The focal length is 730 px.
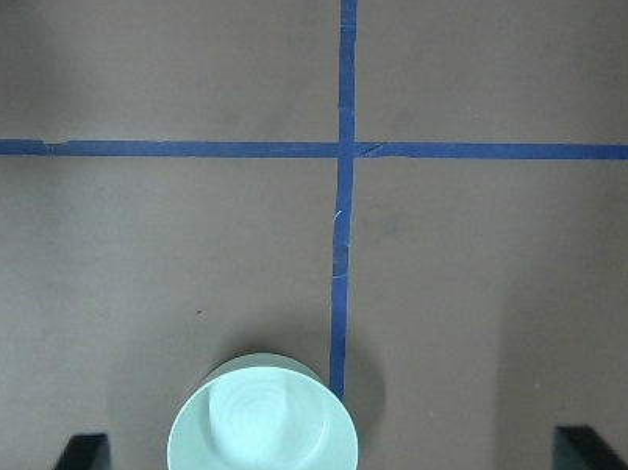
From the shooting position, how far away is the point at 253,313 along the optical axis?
487 mm

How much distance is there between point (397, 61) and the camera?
0.448m

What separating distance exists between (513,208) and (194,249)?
0.209 m

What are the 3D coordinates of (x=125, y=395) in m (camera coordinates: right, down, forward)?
(-0.128, 0.109, 0.496)

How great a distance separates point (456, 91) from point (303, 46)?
0.329 feet

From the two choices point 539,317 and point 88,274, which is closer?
point 88,274

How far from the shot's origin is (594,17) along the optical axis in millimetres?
450

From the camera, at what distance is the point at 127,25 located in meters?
0.429

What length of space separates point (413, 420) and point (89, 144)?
0.287m

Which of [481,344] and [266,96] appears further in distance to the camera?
[481,344]

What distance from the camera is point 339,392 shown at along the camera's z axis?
50.7 centimetres

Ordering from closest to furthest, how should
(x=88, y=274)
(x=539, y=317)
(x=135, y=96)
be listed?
1. (x=135, y=96)
2. (x=88, y=274)
3. (x=539, y=317)

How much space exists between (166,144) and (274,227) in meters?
0.087

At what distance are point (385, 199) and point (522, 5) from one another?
146mm

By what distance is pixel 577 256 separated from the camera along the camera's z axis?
0.493 m

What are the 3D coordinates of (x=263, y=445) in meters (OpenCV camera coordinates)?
(-0.035, 0.145, 0.512)

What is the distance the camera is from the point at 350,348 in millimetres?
499

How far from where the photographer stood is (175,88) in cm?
44.2

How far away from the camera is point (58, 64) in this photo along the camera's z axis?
0.433 m

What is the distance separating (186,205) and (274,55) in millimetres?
110

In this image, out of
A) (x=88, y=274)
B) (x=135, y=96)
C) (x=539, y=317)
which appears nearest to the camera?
(x=135, y=96)

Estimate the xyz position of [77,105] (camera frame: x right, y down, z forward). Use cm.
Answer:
(-14.7, -8.0, 44.0)

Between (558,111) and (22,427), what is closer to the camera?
(558,111)
